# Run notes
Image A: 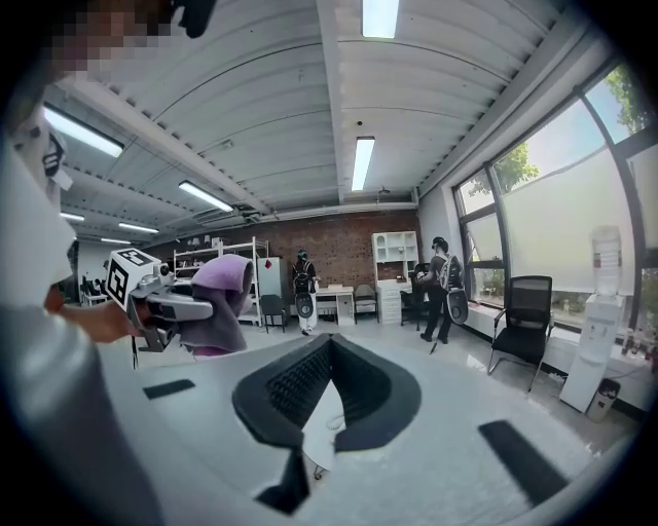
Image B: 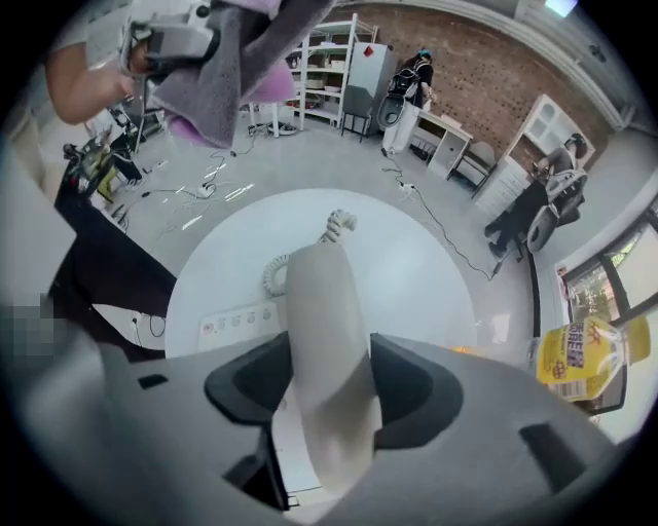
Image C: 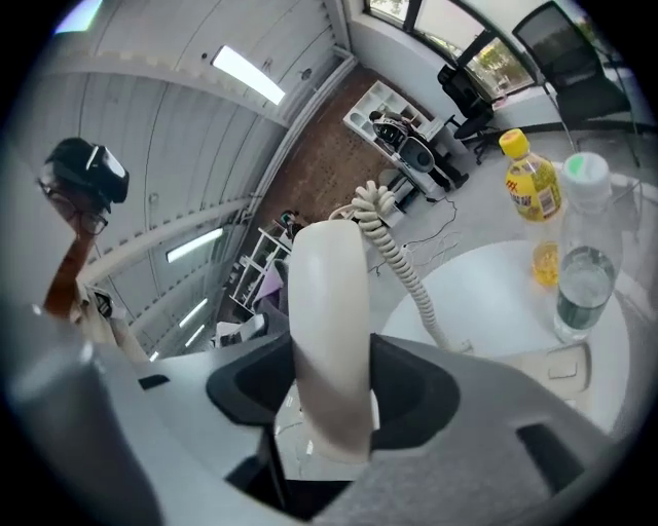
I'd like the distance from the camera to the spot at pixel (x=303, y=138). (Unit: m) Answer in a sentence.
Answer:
That's 2.70 m.
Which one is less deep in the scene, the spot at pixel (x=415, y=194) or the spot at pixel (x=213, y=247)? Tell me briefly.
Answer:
The spot at pixel (x=415, y=194), by the look of it.
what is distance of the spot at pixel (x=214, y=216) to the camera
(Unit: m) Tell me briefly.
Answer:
2.55 m, roughly.
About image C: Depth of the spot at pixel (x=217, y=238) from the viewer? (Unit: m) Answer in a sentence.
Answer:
It's about 3.21 m away.
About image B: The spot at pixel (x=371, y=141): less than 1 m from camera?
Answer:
No
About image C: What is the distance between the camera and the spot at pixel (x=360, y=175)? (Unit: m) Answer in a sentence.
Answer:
I'd estimate 2.88 m.
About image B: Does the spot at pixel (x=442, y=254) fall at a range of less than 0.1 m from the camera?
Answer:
No
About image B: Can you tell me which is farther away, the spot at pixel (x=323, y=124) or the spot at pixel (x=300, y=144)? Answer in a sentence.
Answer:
The more distant is the spot at pixel (x=323, y=124).
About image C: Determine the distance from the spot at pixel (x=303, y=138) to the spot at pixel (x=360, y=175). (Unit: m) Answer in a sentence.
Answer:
My estimate is 1.43 m.
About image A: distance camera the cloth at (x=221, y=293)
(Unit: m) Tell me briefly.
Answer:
Roughly 0.19 m.
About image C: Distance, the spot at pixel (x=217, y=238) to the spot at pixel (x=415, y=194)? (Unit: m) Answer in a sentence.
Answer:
That's roughly 4.50 m.
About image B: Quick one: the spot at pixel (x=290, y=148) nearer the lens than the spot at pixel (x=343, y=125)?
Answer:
Yes
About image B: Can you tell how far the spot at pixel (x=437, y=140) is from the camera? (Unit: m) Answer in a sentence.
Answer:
It's roughly 1.91 m from the lens.
